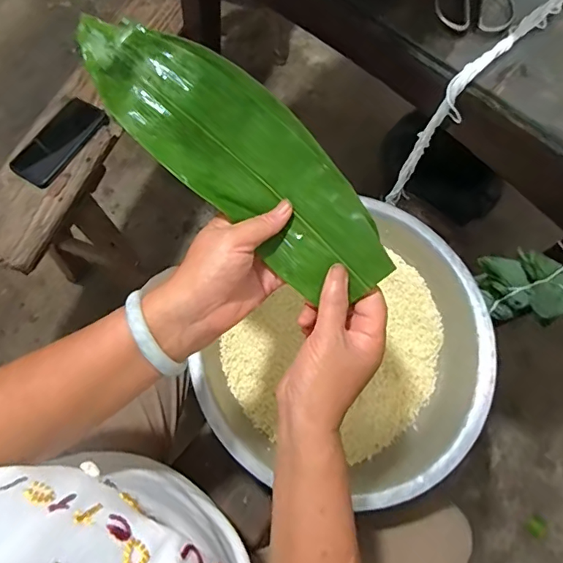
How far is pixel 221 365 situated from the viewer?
640 mm

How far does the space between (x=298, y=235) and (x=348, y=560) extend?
0.776 ft

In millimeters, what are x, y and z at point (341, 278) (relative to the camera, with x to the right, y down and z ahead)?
(46, -6, 389)

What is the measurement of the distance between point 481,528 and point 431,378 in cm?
64.0

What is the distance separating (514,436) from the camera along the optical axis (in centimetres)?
119.2

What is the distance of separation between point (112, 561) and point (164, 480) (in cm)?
21.7

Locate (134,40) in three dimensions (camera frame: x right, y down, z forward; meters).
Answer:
(-0.122, -0.200, 0.357)

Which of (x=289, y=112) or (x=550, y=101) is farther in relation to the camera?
(x=550, y=101)

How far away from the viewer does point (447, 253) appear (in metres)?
0.638

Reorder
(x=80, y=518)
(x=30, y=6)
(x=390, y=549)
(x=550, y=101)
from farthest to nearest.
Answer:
(x=30, y=6)
(x=390, y=549)
(x=550, y=101)
(x=80, y=518)

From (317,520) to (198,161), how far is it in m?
0.283

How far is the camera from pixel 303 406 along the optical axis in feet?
1.239

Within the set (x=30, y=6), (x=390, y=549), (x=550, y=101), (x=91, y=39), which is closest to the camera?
(x=91, y=39)

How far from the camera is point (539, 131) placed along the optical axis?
45.3 cm

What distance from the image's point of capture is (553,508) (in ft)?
3.778

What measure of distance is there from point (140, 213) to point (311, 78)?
2.145ft

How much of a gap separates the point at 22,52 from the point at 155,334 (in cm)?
144.7

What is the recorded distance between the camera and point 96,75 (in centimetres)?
36.1

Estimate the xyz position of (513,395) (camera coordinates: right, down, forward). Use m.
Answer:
(0.564, 0.261, 1.279)

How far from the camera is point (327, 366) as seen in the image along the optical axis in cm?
37.8

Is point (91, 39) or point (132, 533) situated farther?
point (91, 39)

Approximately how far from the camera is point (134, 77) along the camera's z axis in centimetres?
36.8

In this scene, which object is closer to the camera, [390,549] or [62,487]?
[62,487]
